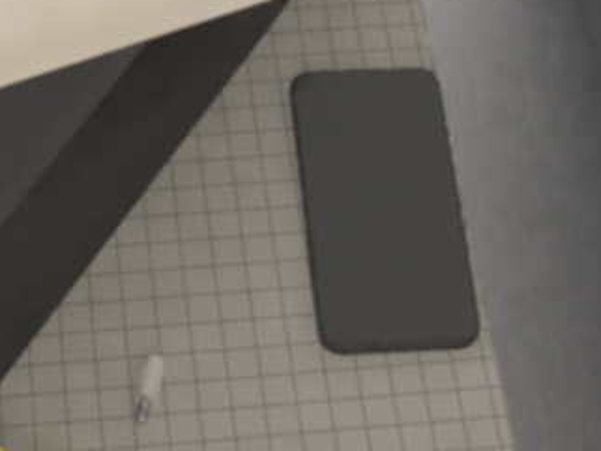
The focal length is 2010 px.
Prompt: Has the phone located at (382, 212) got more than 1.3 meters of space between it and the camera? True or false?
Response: False.

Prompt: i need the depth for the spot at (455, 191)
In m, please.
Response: 0.926 meters.

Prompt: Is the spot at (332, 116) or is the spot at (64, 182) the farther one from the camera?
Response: The spot at (332, 116).

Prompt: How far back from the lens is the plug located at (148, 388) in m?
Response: 0.861 meters.

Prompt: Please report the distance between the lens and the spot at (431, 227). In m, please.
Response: 0.915 meters.

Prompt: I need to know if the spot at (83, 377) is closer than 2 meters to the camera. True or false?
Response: True.

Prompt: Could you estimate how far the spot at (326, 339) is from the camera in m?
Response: 0.881 meters.

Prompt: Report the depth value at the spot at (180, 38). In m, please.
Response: 0.856 meters.

